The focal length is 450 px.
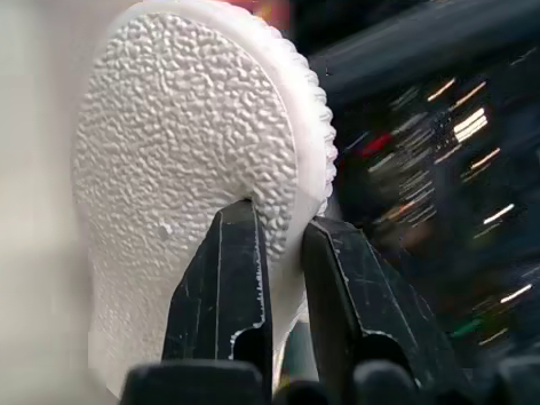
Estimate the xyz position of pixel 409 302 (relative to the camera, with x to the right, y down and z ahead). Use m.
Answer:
(0.022, 0.016, 0.072)

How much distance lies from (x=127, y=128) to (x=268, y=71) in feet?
0.144

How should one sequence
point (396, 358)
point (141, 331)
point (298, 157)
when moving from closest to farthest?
point (396, 358), point (298, 157), point (141, 331)

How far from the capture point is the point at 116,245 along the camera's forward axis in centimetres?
13.7

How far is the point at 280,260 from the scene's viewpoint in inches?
4.09

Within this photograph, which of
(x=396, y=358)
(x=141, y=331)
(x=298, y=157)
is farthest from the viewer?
(x=141, y=331)

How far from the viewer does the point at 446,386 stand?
6.3cm

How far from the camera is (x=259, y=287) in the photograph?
0.228 feet

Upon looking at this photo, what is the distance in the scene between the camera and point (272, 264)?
4.12 inches

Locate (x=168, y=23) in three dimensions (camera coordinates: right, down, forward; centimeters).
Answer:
(-2.4, -4.3, 10.8)

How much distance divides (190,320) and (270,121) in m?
0.049

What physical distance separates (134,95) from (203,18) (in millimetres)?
27

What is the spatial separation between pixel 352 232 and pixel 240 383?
0.044m

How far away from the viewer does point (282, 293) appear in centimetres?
10.6

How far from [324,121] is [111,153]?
0.208ft

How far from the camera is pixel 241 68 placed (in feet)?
0.329

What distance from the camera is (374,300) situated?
71 millimetres

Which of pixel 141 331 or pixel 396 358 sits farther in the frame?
pixel 141 331

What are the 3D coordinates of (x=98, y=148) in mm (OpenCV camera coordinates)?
(-50, -16, 129)

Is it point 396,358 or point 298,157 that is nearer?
point 396,358

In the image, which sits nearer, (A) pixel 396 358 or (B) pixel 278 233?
(A) pixel 396 358

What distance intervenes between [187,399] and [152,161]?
7.5 cm

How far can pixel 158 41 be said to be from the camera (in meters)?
0.109
